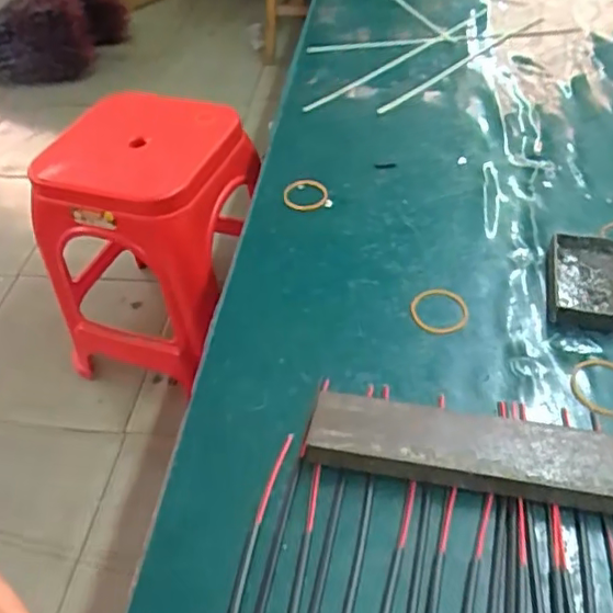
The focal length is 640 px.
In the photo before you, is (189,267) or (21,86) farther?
(21,86)

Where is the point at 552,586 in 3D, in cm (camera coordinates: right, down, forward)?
(10.5, 11.9, 27.7)

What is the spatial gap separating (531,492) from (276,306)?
179 millimetres

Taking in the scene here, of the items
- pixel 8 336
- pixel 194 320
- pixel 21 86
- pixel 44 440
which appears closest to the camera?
pixel 194 320

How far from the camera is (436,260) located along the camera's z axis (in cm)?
41.9

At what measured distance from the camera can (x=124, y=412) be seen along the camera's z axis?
3.826 feet

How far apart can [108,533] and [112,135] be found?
62.3 centimetres

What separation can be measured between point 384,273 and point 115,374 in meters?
0.901

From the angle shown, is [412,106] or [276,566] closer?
[276,566]

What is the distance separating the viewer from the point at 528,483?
294 mm

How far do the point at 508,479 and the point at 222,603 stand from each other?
139mm

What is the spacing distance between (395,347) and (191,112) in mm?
693

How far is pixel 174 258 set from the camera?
94.4 centimetres

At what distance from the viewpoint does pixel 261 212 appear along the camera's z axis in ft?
1.549

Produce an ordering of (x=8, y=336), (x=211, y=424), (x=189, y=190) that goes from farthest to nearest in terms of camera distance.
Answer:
1. (x=8, y=336)
2. (x=189, y=190)
3. (x=211, y=424)

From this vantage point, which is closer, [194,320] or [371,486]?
[371,486]

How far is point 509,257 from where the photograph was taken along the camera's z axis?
41.8 cm

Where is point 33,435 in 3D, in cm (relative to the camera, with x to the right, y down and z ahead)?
(-49.6, 23.5, 117.6)

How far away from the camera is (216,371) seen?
1.186 ft

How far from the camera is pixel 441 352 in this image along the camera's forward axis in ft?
1.201

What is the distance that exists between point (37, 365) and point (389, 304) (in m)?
1.047

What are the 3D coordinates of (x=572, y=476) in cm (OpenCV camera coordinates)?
(12.0, 7.7, 29.2)

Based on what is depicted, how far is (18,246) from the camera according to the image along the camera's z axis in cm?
140.7
